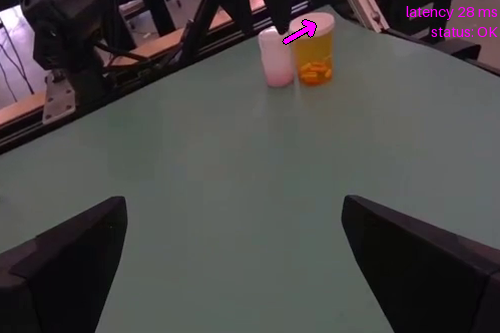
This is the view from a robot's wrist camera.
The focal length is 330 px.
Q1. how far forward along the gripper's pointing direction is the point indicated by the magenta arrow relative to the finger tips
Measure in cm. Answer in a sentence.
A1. For the fingertips to be even with the point indicated by the magenta arrow, the arm must advance 26.0 centimetres.

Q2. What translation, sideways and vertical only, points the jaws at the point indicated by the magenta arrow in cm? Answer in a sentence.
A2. The in-plane displacement between the gripper axis and the point indicated by the magenta arrow amounts to 9.8 centimetres to the right and 6.8 centimetres up.

